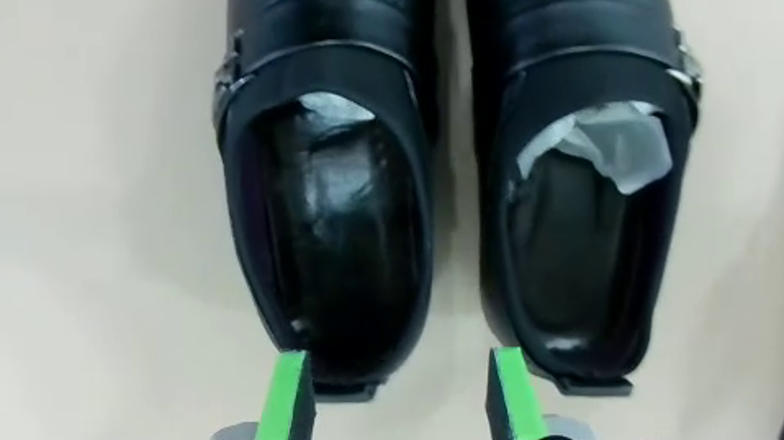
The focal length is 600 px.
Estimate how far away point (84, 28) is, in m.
0.258
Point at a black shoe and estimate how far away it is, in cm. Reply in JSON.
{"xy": [324, 97], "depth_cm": 16.8}
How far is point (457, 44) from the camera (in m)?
0.258
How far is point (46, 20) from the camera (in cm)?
25.7
